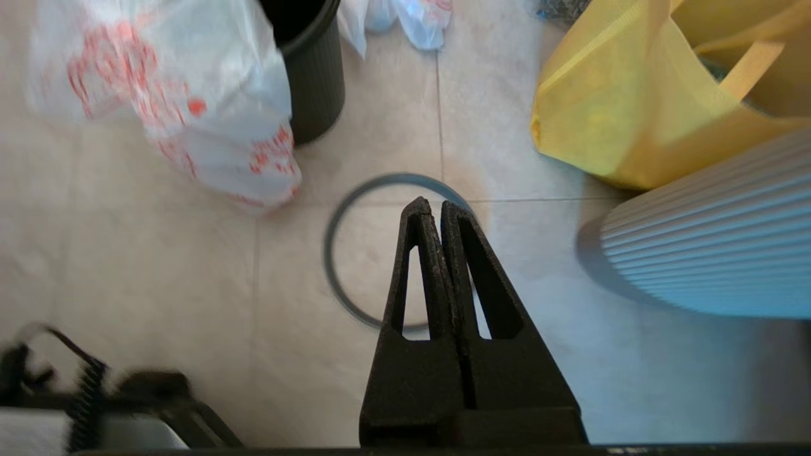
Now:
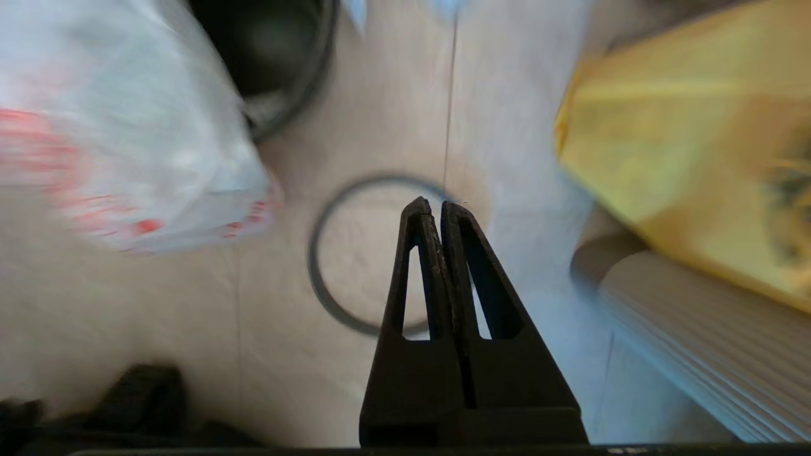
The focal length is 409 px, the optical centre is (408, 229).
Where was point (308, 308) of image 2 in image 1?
[323, 310]
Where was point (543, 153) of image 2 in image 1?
[525, 150]
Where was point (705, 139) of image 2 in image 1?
[637, 62]
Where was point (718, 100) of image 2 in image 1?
[634, 28]
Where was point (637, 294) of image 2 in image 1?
[631, 218]
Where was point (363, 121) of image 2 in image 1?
[369, 136]
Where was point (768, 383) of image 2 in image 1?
[746, 186]
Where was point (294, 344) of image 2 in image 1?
[310, 350]
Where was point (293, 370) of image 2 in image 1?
[307, 382]
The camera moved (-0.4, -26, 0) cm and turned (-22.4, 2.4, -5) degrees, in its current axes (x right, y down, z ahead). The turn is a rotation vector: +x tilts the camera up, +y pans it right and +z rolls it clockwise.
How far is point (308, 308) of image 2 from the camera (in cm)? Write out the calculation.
Match in image 1: (323, 310)
Lens distortion: small
Corrected for the turn = (323, 310) rotated by (22.4, -2.4, 5) degrees = (305, 140)
Parallax in y = 140 - 308 = -168 px
Pixels from centre = 140 - 229 = -89 px
Depth = (focal length * move down - pixels from centre * move ahead) / parallax = (409 * (-26) - (-89) * 0) / (-168) = (-10634 - 0) / (-168) = -10634 / (-168) = 63.3 cm
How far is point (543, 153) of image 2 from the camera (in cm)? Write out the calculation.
Match in image 1: (525, 150)
Lens distortion: small
Corrected for the turn = (525, 150) rotated by (22.4, -2.4, 5) degrees = (539, -25)
Parallax in y = -25 - 153 = -178 px
Pixels from centre = -25 - 229 = -254 px
Depth = (focal length * move down - pixels from centre * move ahead) / parallax = (409 * (-26) - (-254) * 0) / (-178) = (-10634 - 0) / (-178) = -10634 / (-178) = 59.7 cm
